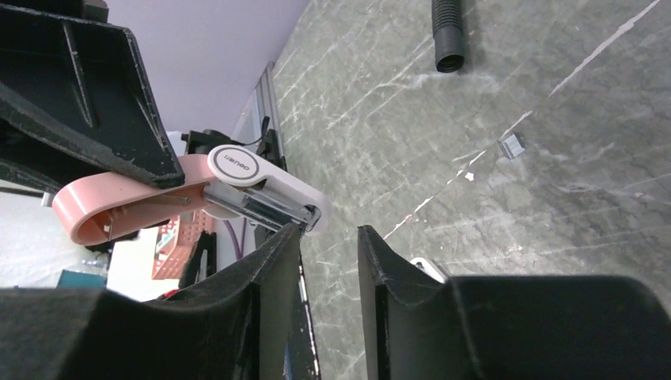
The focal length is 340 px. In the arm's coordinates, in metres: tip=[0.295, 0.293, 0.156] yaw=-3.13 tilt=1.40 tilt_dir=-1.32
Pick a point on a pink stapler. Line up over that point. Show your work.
Pink stapler: pixel (105, 206)
Where the gripper would land: (511, 268)
Gap right in the picture ~ -0.015 m
Gap up in the picture ~ -0.002 m
Picture right, in the arm's axes = (cos(yaw), sin(yaw)) = (cos(-3.13), sin(-3.13)) = (-1.000, -0.012)
Picture up, in the arm's axes = (-sin(yaw), cos(yaw)) = (0.012, -1.000)
Move = gap right * picture right + gap up * picture up = -0.015 * (-1.000, -0.012) + (-0.002) * (0.012, -1.000) = (0.015, 0.002) m
Goal = tip + move = (0.295, 0.293) + (0.015, 0.002) = (0.310, 0.295) m
Length of the move = sqrt(0.015**2 + 0.002**2) = 0.015 m
Lined up already (within 0.02 m)? 0.015 < 0.02, so yes
